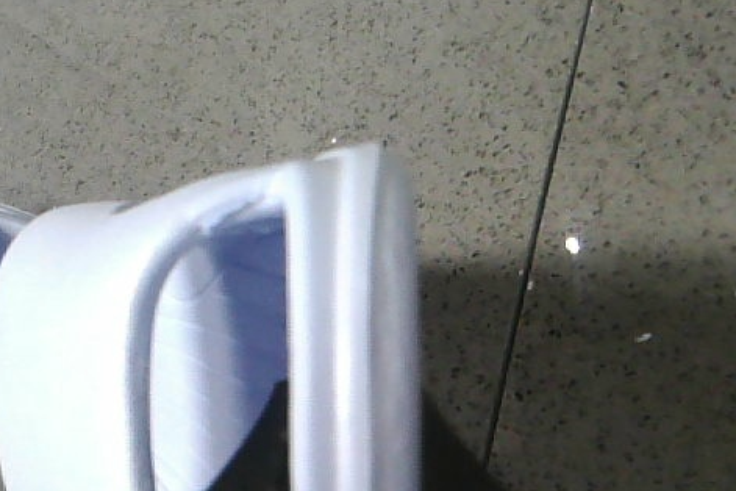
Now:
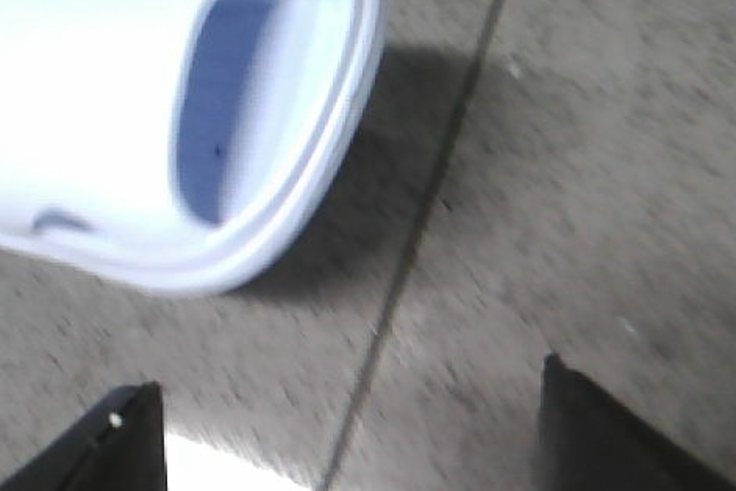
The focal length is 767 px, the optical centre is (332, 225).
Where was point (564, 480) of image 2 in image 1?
on the gripper
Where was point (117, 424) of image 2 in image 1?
on the gripper
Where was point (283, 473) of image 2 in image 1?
out of view
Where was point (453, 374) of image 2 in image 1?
out of view
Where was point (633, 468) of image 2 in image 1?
on the gripper
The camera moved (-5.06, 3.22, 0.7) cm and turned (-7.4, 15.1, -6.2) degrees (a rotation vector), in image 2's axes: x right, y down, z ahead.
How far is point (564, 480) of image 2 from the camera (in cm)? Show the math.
Match in image 1: it moves with the camera, so can't triangulate
Depth ≈ 10.3 cm
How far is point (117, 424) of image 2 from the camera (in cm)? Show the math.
Match in image 1: it moves with the camera, so can't triangulate
Depth ≈ 9.8 cm
